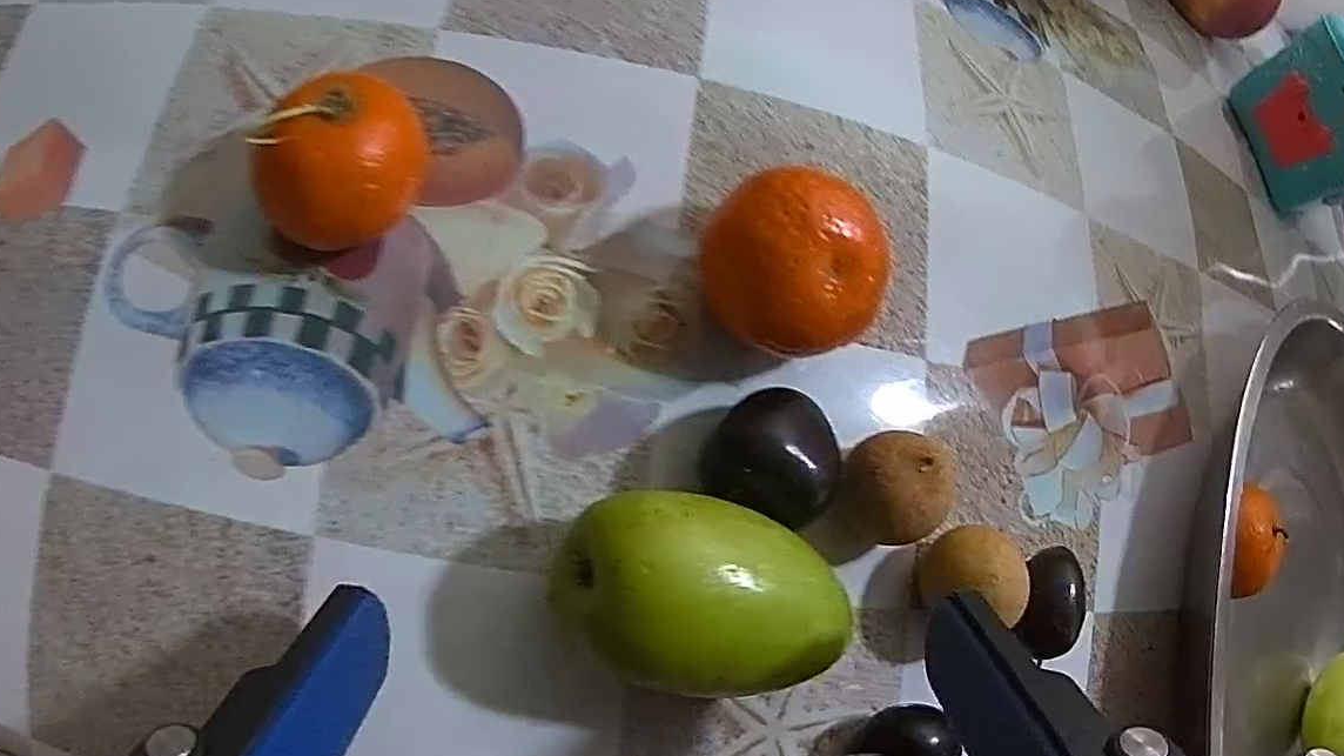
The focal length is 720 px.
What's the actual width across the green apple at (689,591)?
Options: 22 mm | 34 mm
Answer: 34 mm
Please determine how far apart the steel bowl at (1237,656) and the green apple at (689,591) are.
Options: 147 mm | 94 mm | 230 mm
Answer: 230 mm
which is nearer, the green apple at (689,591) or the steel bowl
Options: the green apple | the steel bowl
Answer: the green apple
